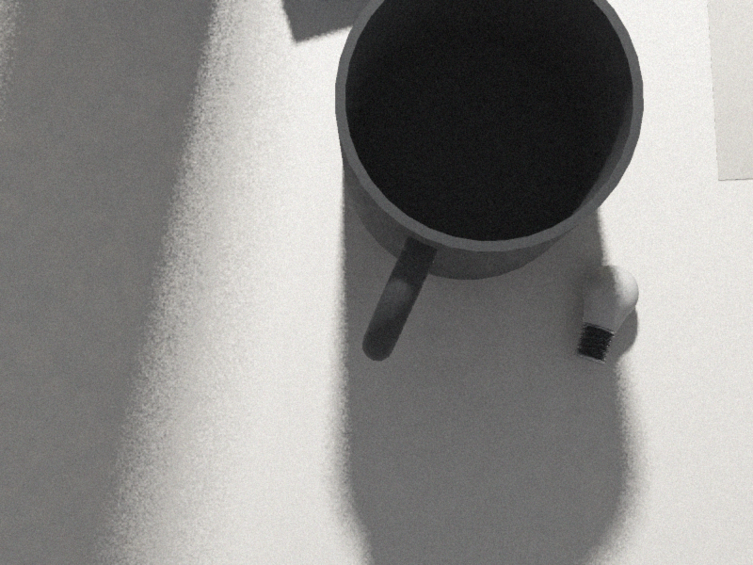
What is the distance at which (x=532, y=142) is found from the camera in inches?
21.00

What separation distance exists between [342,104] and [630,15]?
6.22 inches

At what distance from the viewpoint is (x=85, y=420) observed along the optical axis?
0.531 meters

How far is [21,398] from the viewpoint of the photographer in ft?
1.743

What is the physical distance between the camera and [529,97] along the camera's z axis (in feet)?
1.754

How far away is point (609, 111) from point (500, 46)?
7.7 cm

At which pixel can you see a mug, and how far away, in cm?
(480,134), 53.4 cm

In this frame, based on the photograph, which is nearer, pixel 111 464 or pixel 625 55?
pixel 625 55

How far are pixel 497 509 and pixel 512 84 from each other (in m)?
0.150

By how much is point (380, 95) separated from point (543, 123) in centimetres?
5.9

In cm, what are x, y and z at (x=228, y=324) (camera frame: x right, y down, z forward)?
(-5.2, 1.5, 53.3)

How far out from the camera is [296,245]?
53.5 centimetres

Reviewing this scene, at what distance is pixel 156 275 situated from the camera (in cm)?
53.4

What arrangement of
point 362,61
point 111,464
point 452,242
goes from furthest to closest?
point 111,464 → point 362,61 → point 452,242

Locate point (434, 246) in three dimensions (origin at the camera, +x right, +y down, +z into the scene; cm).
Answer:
(1.7, -1.1, 43.8)

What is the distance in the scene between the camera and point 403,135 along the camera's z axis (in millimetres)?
534

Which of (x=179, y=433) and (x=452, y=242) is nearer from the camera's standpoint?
(x=452, y=242)

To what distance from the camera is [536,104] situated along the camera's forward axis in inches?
21.04
